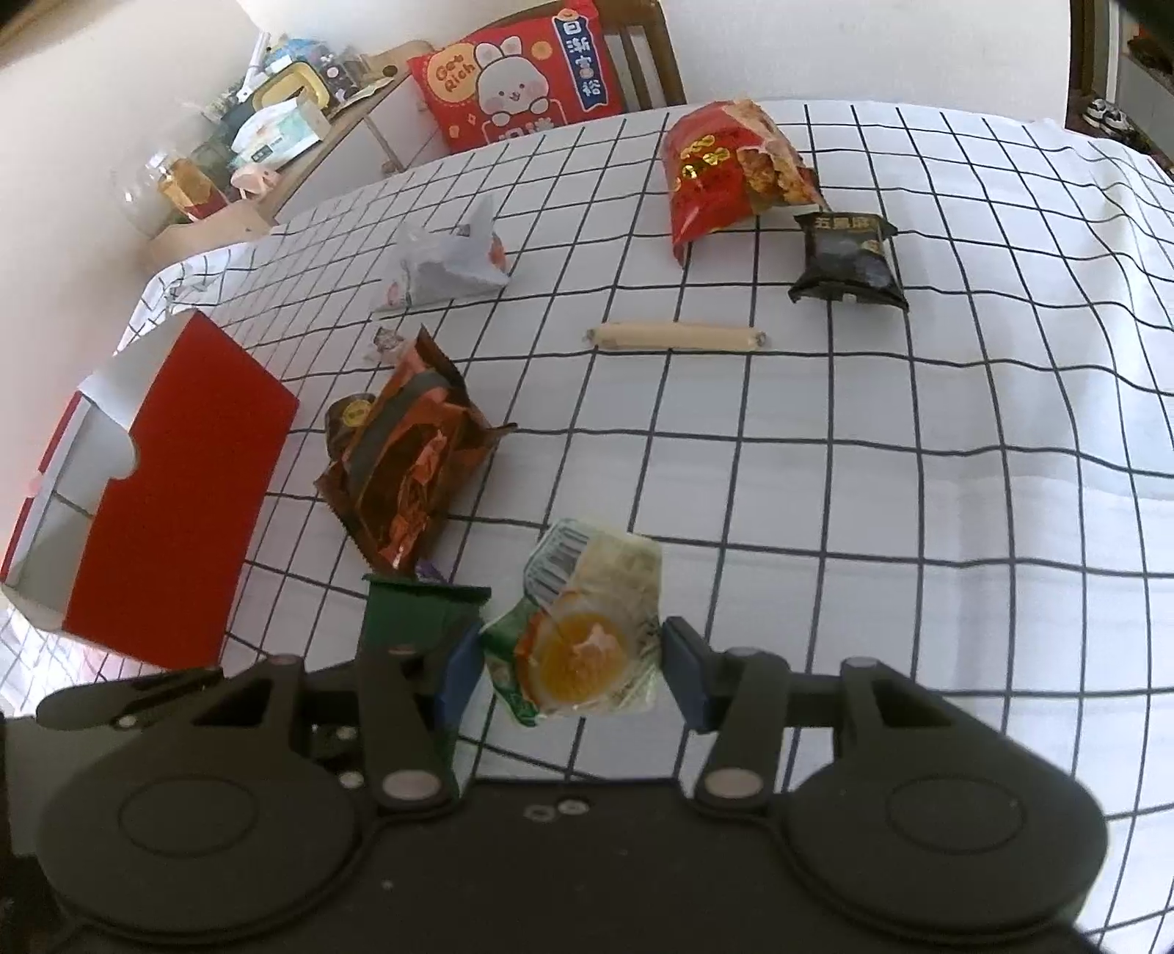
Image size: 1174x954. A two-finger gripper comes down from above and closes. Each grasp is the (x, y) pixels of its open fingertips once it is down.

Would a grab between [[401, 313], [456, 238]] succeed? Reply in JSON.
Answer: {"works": true}

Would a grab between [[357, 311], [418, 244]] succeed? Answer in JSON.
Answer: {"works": false, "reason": "slips"}

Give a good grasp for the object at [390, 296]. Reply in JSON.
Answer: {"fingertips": [[415, 311], [442, 230]]}

